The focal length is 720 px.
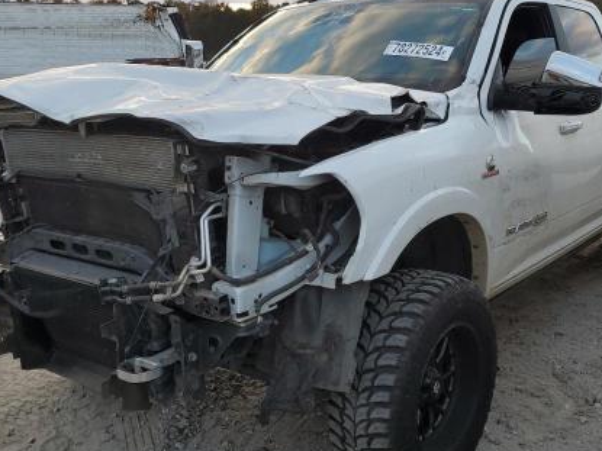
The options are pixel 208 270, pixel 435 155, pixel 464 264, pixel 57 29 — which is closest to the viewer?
pixel 208 270

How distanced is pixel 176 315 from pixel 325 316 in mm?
522

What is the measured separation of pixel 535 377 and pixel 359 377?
164cm

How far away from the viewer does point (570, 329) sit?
4.41 meters

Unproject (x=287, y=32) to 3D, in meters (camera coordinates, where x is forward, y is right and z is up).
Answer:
(4.01, -0.07, 1.07)

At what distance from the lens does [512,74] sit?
3.09 meters

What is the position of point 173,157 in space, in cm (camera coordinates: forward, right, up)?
(234, -41, 22)

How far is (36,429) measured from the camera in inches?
133

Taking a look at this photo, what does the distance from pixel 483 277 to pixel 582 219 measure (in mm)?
1261

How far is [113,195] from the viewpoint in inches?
101

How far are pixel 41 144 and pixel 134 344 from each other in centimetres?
95

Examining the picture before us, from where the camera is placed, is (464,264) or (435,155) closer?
(435,155)

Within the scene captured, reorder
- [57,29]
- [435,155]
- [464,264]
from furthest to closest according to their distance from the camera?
[57,29]
[464,264]
[435,155]

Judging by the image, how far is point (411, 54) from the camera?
335 centimetres

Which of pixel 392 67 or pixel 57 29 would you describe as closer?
pixel 392 67

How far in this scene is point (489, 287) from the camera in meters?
3.30

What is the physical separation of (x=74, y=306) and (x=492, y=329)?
5.38 ft

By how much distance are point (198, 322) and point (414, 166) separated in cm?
95

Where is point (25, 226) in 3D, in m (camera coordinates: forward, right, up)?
(3.04, -1.14, -0.01)

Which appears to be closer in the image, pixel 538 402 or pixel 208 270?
pixel 208 270

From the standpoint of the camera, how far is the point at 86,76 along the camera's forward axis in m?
2.74

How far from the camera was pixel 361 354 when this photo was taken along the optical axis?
2573 millimetres

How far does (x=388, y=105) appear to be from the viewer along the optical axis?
8.59 ft
